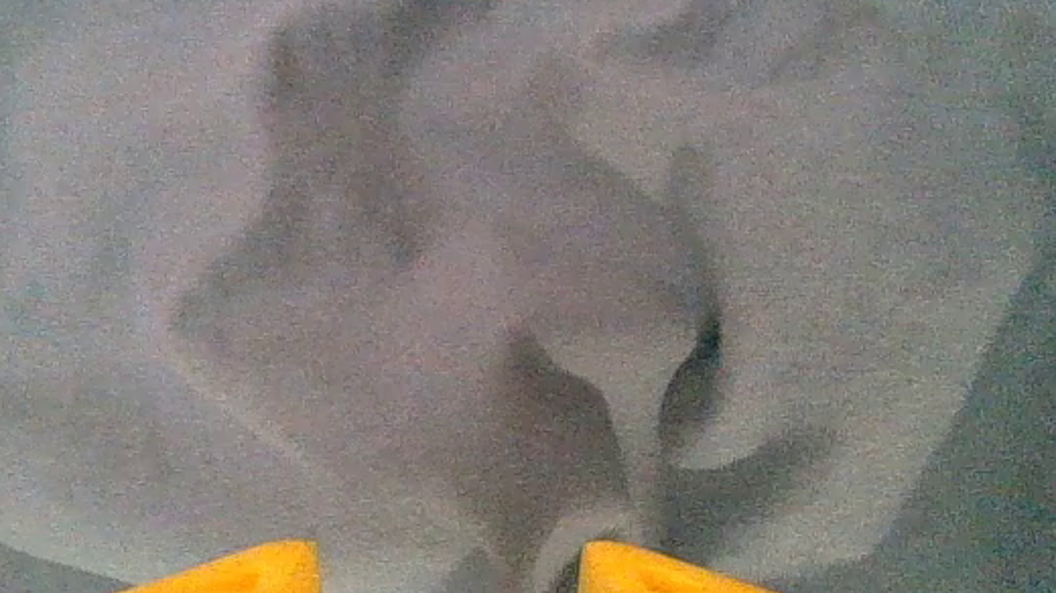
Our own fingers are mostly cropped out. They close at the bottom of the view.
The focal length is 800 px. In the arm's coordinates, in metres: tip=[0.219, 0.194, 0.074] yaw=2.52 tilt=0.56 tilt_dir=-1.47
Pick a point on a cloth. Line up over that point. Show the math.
Cloth: pixel (451, 193)
Going straight down, the gripper lands at: (571, 457)
Gap right in the image ≈ -0.023 m
Gap up in the image ≈ 0.049 m
Image right, in the arm's axes = (cos(yaw), sin(yaw)) = (cos(2.52), sin(2.52)) = (-0.813, 0.582)
Image up, in the arm's axes = (-sin(yaw), cos(yaw)) = (-0.582, -0.813)
Move = gap right × image right + gap up × image up = -0.023 × (-0.813, 0.582) + 0.049 × (-0.582, -0.813) = (-0.010, -0.053) m
New position = tip + move = (0.219, 0.194) + (-0.010, -0.053) = (0.209, 0.141) m
Distance to move = √((-0.010)² + (-0.053)²) = 0.054 m
Lined up already (within 0.02 m)? 0.054 ≥ 0.02, so no
